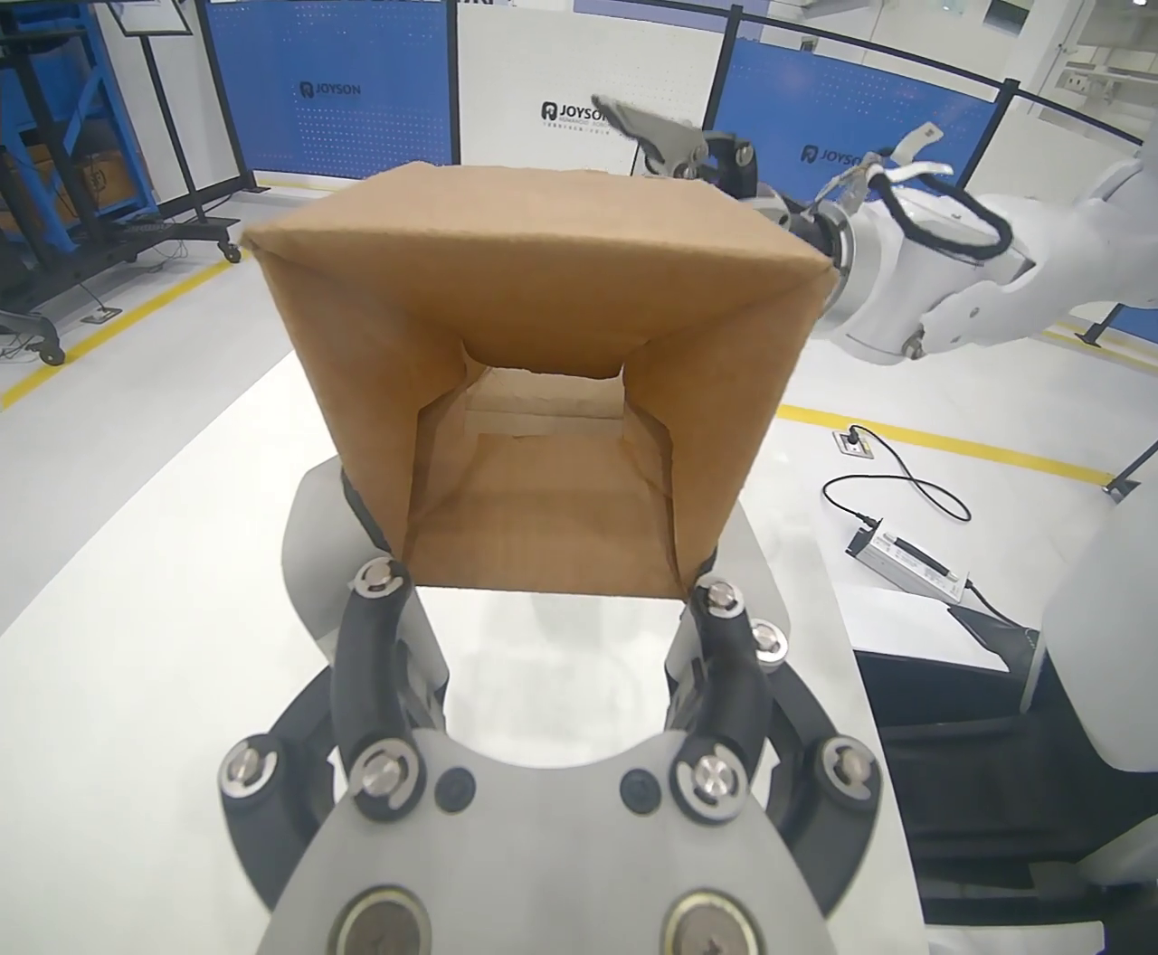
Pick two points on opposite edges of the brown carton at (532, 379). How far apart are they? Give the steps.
Actual size ≈ 8.0 cm
Edge pixels: (305, 369), (782, 392)
Size in the image = sqrt((782 - 305)^2 + (392 - 369)^2) = 478 px
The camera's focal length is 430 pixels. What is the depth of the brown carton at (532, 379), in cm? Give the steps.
Distance = focal length * actual size / size in the image = 430 * 8.0 / 478 = 7.2 cm
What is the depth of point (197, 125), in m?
2.412
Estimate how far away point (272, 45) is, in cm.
226.7
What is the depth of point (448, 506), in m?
0.107
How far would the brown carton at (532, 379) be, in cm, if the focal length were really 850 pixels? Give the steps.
Distance = focal length * actual size / size in the image = 850 * 8.0 / 478 = 14.2 cm
